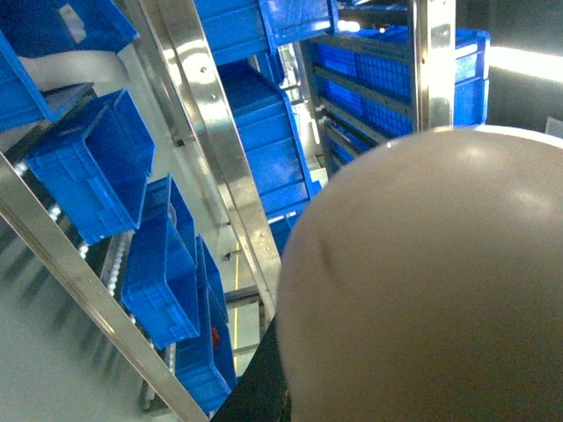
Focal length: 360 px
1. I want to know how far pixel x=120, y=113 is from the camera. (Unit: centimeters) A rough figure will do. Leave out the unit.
166
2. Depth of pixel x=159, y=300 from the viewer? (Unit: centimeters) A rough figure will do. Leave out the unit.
127
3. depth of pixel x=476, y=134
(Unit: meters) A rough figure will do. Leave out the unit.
0.07
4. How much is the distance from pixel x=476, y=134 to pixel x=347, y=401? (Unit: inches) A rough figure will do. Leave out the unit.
2
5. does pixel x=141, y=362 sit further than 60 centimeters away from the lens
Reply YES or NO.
YES
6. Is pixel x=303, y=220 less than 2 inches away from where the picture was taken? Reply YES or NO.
NO
